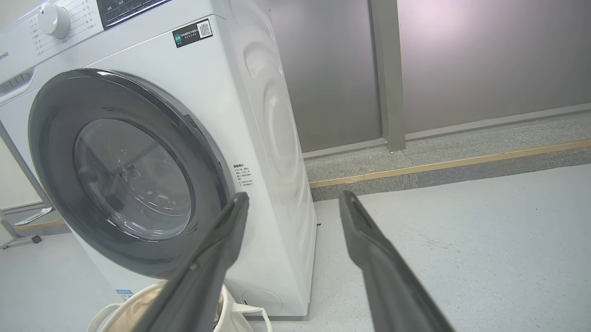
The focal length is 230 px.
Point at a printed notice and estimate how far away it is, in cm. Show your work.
Location: (241, 169)
Edge pixels: (240, 163), (246, 186)
Size in the image = √((246 - 240)² + (186 - 163)²) = 24 px
Actual size ≈ 4.7 cm
Depth = focal length × actual size / size in the image = 230 × 4.7 / 24 = 45.0 cm
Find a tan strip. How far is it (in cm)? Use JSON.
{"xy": [356, 178], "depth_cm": 110.6}
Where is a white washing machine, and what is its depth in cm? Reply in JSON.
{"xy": [146, 116], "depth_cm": 40.8}
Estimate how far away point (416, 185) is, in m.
1.071
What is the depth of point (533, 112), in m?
1.158
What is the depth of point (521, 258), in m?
0.625
